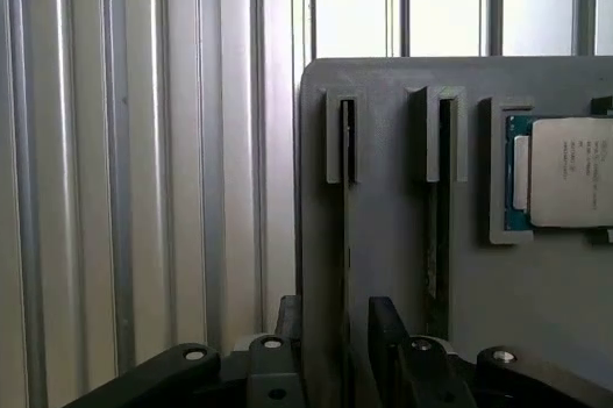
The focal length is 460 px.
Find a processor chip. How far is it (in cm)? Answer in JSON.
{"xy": [577, 154], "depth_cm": 17.4}
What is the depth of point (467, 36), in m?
0.192
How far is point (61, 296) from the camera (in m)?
0.198
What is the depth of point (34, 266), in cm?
19.9
